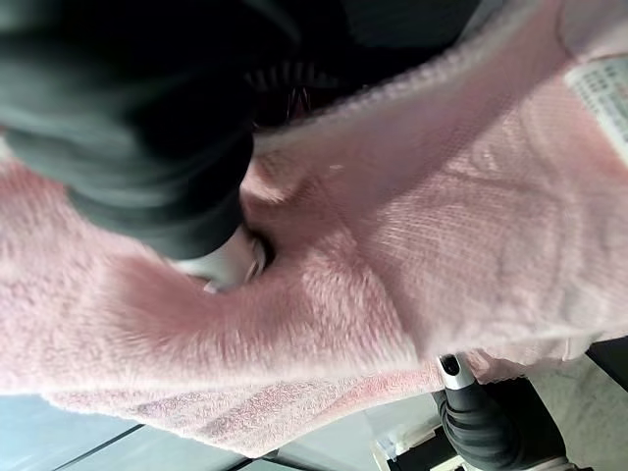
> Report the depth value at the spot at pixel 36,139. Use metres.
0.085m.
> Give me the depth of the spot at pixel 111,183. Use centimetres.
9.6cm.
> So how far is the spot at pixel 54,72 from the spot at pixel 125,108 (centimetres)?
1.5cm.
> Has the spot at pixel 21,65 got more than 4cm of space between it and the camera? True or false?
True.
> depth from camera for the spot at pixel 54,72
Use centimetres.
6.6cm.
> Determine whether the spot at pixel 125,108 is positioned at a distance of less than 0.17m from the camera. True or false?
True.
